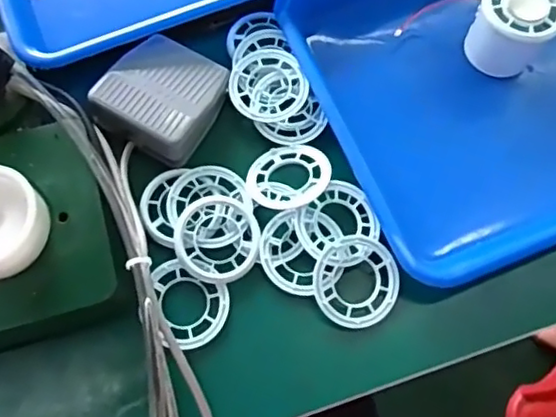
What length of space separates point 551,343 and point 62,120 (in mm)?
956

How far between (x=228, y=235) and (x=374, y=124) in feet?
0.460

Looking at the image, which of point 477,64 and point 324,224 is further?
point 477,64

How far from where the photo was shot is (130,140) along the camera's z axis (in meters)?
0.437

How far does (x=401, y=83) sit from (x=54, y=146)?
0.263 meters

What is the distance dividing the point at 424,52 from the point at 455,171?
0.103 m

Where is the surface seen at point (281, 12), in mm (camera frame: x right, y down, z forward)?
(3, -150, 466)

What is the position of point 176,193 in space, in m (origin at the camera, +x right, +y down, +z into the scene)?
(-0.070, -0.011, 0.428)

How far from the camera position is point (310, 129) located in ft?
1.485

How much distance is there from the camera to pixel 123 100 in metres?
0.428

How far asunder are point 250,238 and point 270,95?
0.108 meters

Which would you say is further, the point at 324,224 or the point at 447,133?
the point at 447,133

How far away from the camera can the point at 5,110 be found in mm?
410

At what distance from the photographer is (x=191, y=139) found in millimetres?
435

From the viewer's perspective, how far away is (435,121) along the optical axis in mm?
479

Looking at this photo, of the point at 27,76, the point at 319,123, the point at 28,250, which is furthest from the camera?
the point at 319,123

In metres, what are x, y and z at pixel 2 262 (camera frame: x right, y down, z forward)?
(-0.157, 0.030, 0.351)

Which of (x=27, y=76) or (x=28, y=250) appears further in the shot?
(x=27, y=76)

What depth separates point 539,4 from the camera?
43.6 centimetres

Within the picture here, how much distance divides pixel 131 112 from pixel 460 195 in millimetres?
238

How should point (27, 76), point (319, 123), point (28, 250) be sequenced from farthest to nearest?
point (319, 123) → point (27, 76) → point (28, 250)

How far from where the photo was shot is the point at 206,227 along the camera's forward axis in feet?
1.383

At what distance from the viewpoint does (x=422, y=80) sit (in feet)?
1.604
